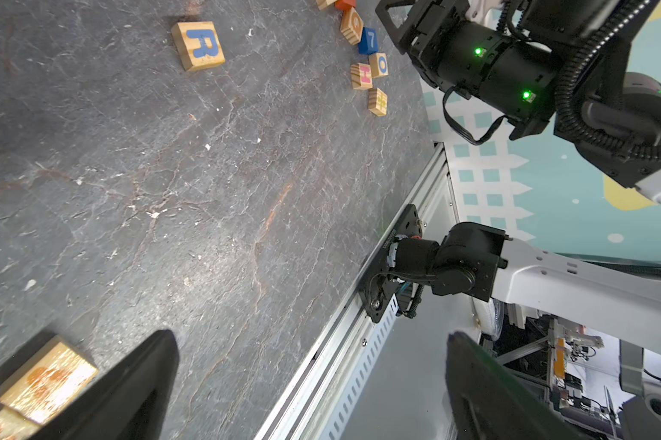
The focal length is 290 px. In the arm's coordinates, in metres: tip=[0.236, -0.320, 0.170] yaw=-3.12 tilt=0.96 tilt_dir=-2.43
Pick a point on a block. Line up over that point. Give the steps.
Block: pixel (41, 388)
Going straight down, the gripper lands at: (143, 275)
Gap right in the image ≈ -0.052 m
Gap up in the image ≈ -0.045 m
Image right, in the arm's axes = (cos(yaw), sin(yaw)) = (cos(-3.12), sin(-3.12)) = (-1.000, -0.022)
Image up, in the arm's axes = (-sin(yaw), cos(yaw)) = (0.022, -1.000)
Move = gap right × image right + gap up × image up = -0.052 × (-1.000, -0.022) + (-0.045) × (0.022, -1.000) = (0.051, 0.046) m
Target = tip + move = (0.236, -0.320) + (0.051, 0.046) = (0.287, -0.274) m
Length of the move = √(0.051² + 0.046²) = 0.069 m
Lined up before moving (within 0.02 m)? 0.069 ≥ 0.02, so no
